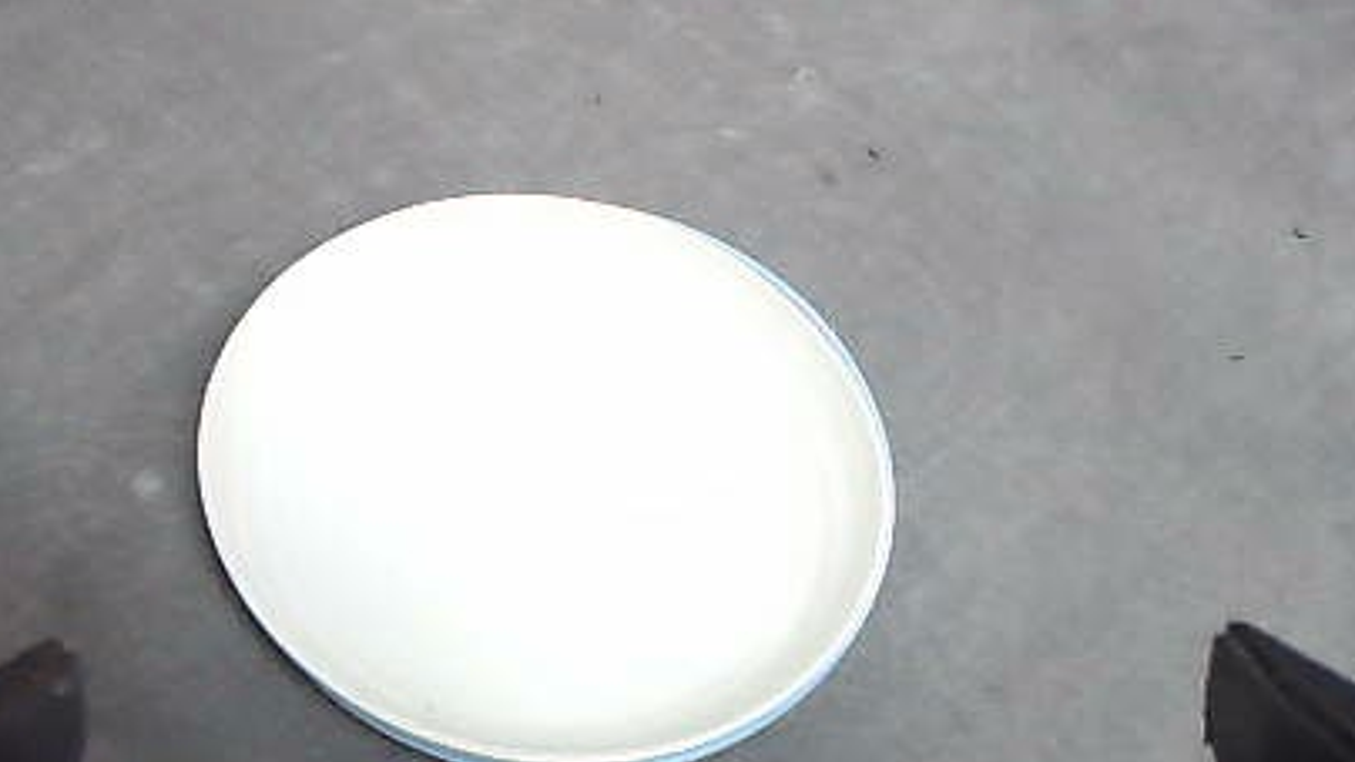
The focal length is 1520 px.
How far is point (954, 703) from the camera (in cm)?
45.1
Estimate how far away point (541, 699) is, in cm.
43.5
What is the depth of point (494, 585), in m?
0.454
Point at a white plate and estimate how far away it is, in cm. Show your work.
Location: (548, 485)
Endpoints: (199, 437), (890, 536)
Size in pixels = sqrt((890 - 199)**2 + (536 - 437)**2) = 698 px
Real size ~ 21.2 cm
Depth = focal length * real size / size in pixels = 1520 * 21.2 / 698 = 46.2 cm
